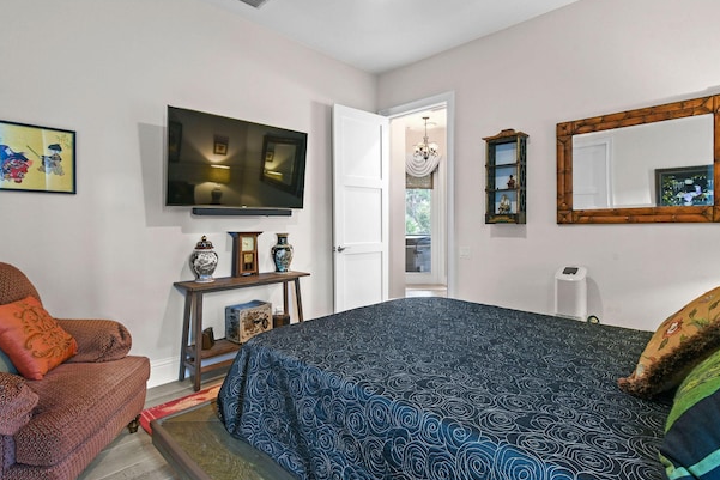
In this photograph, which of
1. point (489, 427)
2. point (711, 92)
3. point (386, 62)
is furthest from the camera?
point (386, 62)

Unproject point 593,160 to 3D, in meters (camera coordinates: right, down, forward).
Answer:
(1.81, -0.61, 3.10)

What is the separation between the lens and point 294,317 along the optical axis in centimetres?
392

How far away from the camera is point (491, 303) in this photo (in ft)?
12.2

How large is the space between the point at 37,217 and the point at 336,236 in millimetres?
2380

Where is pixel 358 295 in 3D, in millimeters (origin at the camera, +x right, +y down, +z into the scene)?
(-15, 594, 4264)

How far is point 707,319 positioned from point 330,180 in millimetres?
3412

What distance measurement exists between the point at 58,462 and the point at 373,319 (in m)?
1.46

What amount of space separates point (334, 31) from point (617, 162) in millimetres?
2603

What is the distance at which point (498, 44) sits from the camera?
3.62 meters

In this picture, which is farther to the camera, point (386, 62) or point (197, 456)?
point (386, 62)

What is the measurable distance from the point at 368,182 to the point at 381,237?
2.12ft

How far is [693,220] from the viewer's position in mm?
2664

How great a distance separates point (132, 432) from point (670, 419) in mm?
2525

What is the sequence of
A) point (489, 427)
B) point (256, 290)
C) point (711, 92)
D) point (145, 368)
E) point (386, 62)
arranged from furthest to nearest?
point (386, 62)
point (256, 290)
point (711, 92)
point (145, 368)
point (489, 427)

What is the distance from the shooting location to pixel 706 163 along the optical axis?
2628mm

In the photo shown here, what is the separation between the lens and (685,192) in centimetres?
270

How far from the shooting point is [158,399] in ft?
9.01

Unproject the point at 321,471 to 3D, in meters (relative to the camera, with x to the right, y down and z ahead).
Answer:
(-0.13, 0.79, 1.35)

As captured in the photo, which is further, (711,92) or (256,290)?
(256,290)

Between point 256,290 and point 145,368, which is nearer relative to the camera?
point 145,368

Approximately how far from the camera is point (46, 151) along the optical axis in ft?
8.05

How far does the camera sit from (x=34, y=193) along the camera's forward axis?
2418 mm
